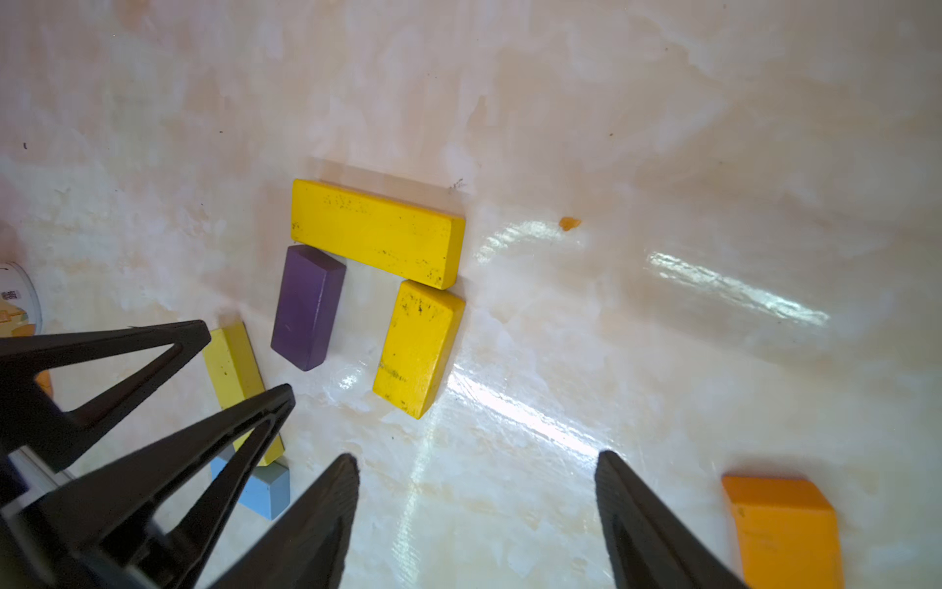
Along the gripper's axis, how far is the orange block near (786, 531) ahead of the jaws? About 0.6 centimetres
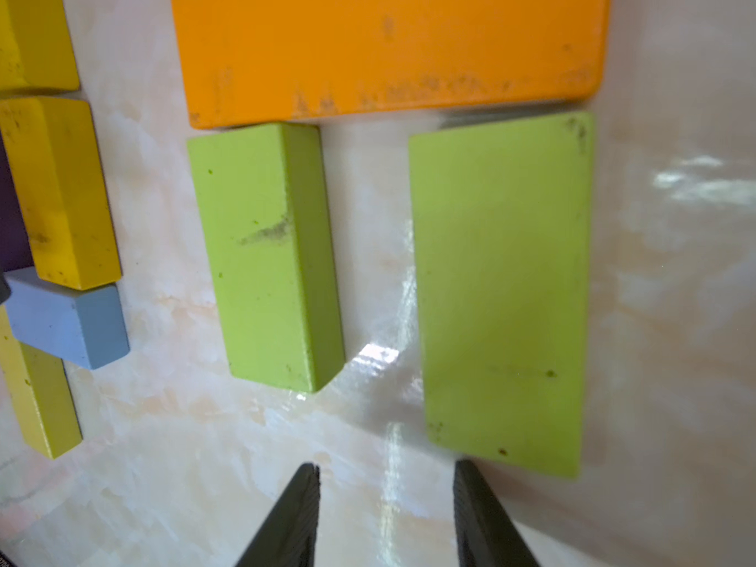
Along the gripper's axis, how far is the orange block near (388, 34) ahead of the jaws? About 1.3 centimetres
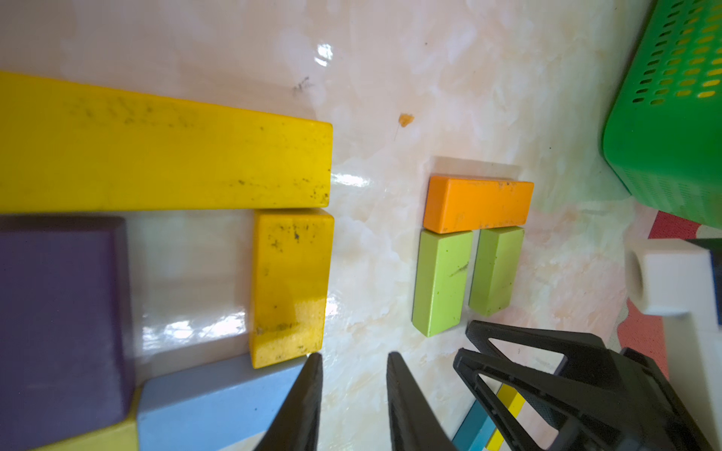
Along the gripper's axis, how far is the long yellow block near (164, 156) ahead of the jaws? About 0.8 centimetres
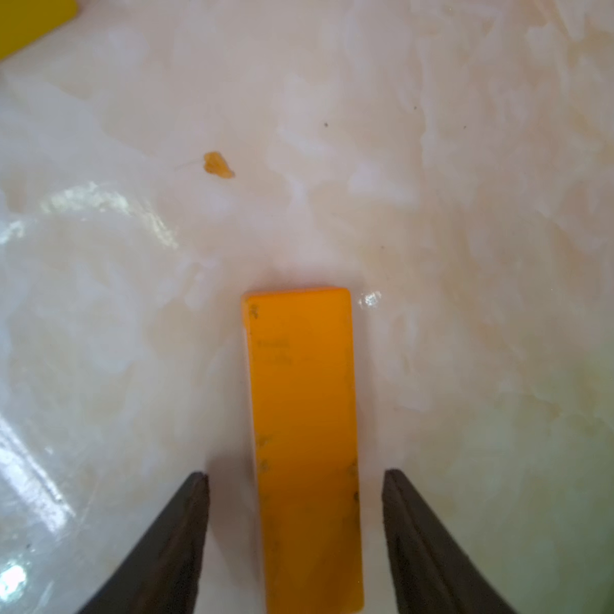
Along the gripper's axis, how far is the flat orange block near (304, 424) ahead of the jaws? About 0.6 centimetres
